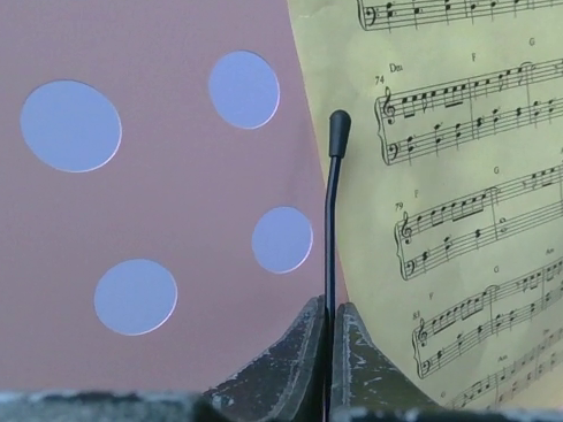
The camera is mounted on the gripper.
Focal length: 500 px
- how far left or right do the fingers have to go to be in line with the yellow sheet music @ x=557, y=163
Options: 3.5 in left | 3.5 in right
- 3.5 in right
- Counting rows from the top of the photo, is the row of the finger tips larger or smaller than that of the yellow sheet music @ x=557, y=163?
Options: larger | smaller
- larger
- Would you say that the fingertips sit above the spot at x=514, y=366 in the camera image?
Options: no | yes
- yes
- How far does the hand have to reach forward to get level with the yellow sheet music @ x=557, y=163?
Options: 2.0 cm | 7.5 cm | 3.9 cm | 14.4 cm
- 7.5 cm
